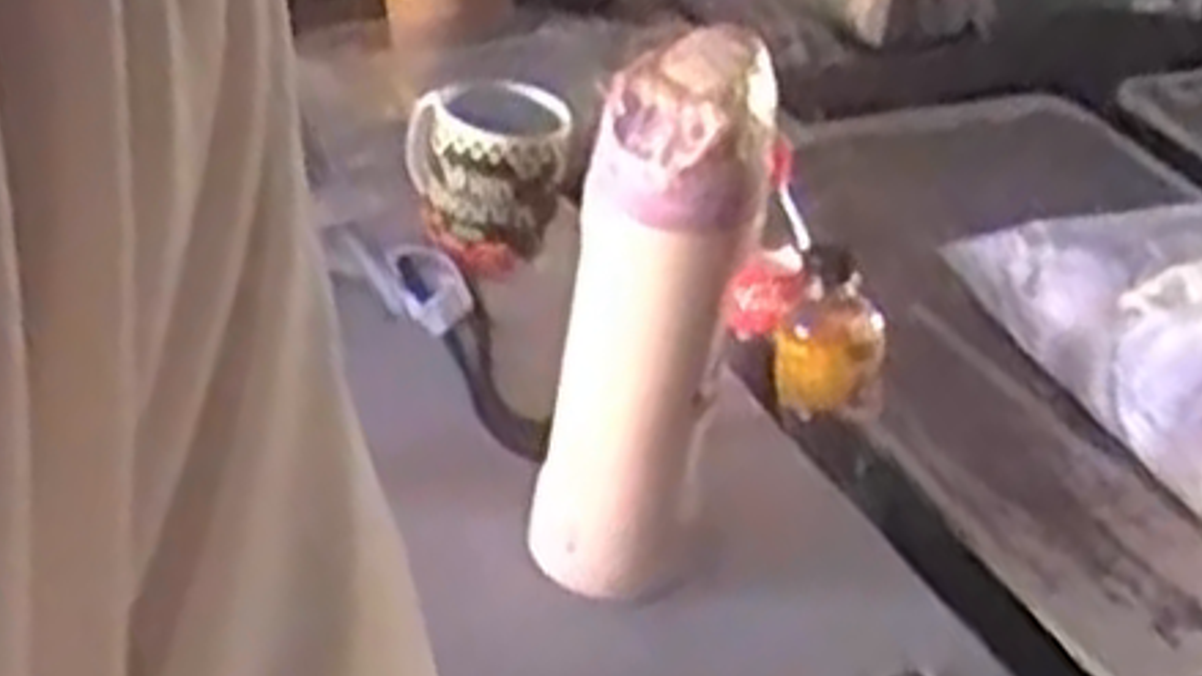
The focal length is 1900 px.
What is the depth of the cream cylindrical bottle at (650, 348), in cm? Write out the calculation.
Edge pixels: (714, 23), (585, 597)
Real size ≈ 26.4 cm
Size in the image = √((714 - 585)² + (597 - 23)²) = 588 px
Depth = focal length × real size / size in the image = 1900 × 26.4 / 588 = 85.3 cm
